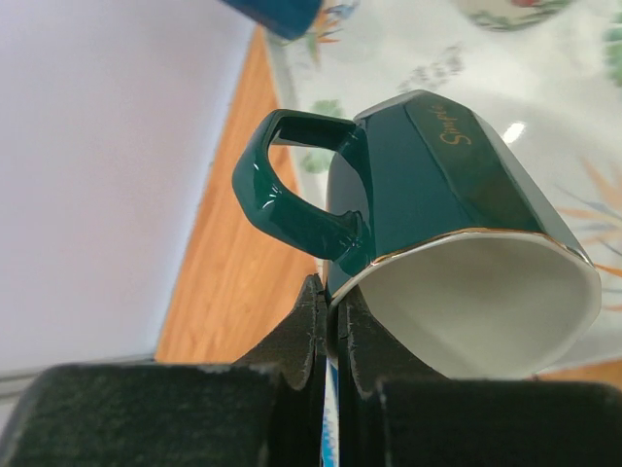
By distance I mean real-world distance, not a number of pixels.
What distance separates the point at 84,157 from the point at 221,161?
0.499 ft

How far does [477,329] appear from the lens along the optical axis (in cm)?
15.5

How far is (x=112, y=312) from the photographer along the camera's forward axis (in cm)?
60.1

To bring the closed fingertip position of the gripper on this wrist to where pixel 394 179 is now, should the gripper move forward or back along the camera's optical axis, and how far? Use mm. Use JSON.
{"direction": "back", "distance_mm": 25}

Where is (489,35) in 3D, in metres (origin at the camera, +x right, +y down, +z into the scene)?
(0.120, -0.133, 0.274)

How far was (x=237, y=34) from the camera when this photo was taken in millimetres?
529

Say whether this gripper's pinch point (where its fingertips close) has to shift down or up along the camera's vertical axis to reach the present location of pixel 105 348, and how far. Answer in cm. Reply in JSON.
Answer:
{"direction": "down", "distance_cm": 14.8}

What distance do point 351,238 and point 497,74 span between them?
21.6 centimetres

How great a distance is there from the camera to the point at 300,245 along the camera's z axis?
0.120m

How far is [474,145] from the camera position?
133 millimetres

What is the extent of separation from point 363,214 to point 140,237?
1.681 feet

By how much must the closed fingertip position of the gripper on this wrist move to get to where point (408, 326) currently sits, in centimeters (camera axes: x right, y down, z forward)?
(2.9, 1.7, 0.9)

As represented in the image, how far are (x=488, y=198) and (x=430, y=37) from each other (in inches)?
9.67

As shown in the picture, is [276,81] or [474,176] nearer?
[474,176]

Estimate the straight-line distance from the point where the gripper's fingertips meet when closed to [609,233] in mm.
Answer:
170

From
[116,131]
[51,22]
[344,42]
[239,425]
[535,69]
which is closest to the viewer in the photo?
[239,425]

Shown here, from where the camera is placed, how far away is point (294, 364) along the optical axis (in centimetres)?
7.6

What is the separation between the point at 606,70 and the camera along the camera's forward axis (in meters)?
0.222

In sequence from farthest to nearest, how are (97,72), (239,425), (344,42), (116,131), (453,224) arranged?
(116,131) → (97,72) → (344,42) → (453,224) → (239,425)

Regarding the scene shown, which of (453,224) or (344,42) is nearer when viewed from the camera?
(453,224)

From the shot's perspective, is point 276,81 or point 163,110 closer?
point 276,81

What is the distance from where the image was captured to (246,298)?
47.8 centimetres

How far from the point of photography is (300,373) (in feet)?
0.232

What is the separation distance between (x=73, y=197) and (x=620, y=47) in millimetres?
530

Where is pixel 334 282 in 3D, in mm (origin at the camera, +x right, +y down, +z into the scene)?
(7, 14, 120)

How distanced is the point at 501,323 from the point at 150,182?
492mm

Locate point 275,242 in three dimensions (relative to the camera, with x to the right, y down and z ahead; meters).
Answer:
(-0.037, 0.010, 0.446)
